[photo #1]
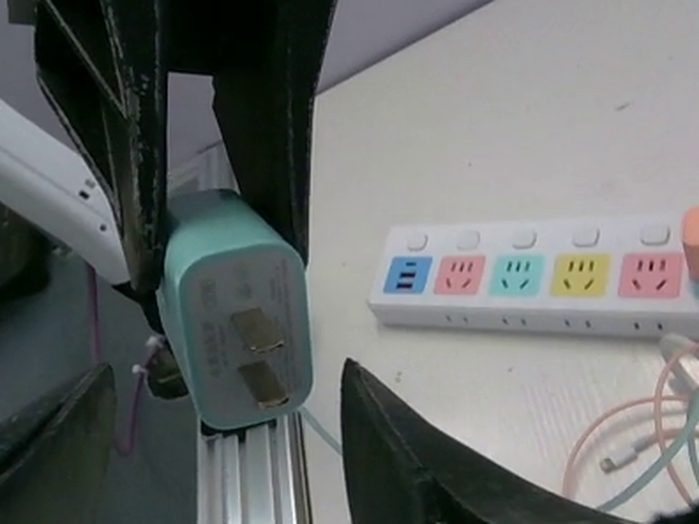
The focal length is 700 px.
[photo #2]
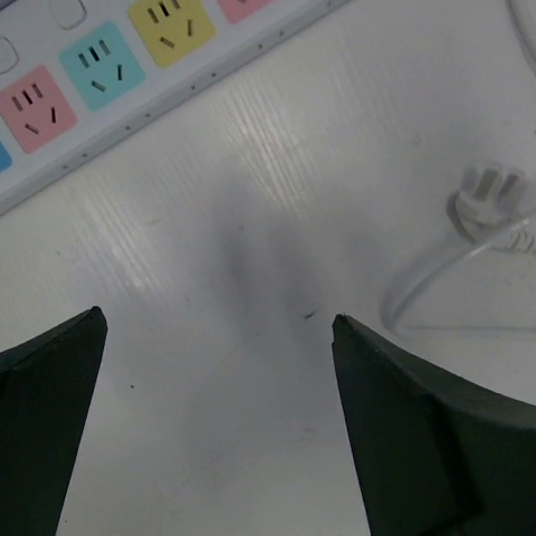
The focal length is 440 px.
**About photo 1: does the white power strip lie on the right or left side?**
right

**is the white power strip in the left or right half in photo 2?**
left

